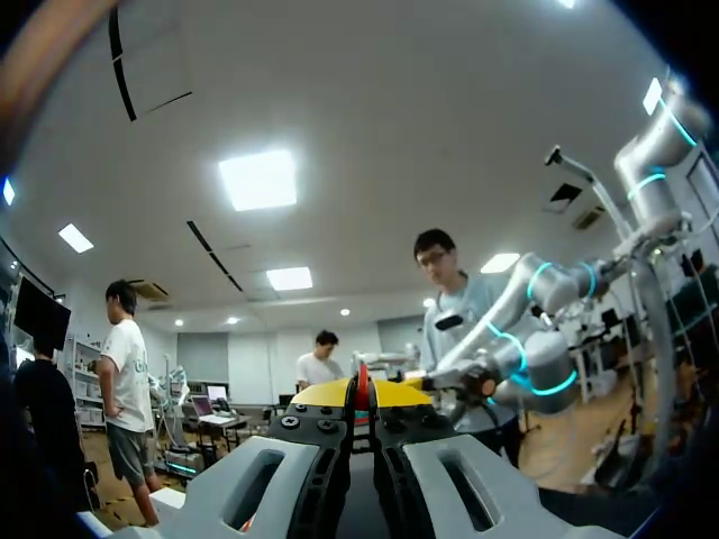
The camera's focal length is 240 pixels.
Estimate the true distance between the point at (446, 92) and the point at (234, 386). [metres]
6.03
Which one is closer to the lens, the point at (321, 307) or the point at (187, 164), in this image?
point at (187, 164)
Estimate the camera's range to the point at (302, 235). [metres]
2.49
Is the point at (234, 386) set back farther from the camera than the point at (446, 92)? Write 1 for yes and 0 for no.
1
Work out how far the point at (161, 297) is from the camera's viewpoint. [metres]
2.98
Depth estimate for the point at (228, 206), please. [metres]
1.87
